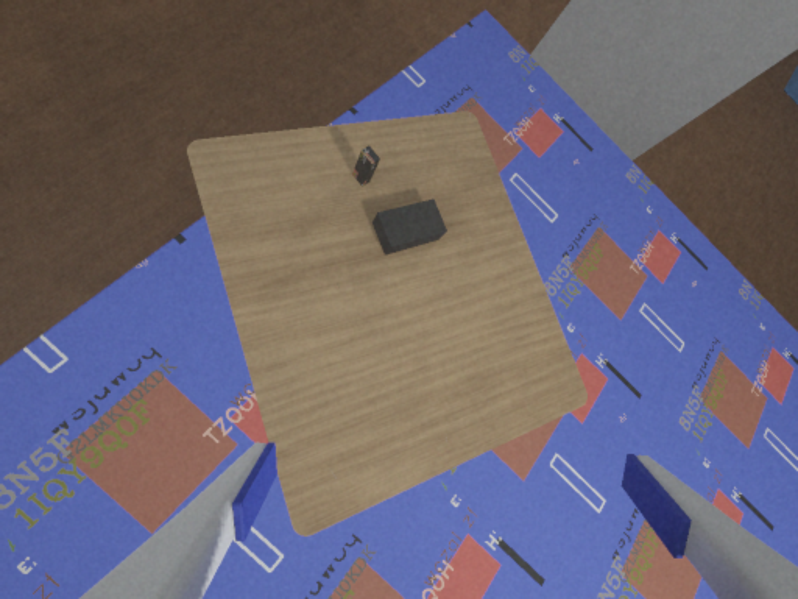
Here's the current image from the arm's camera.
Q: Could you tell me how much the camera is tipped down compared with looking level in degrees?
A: 67
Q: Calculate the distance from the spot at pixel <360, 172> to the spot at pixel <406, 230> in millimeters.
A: 87
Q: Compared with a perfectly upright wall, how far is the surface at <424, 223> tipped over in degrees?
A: 90
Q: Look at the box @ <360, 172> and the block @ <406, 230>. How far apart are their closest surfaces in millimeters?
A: 46
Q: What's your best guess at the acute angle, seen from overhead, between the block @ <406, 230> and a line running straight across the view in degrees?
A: 22
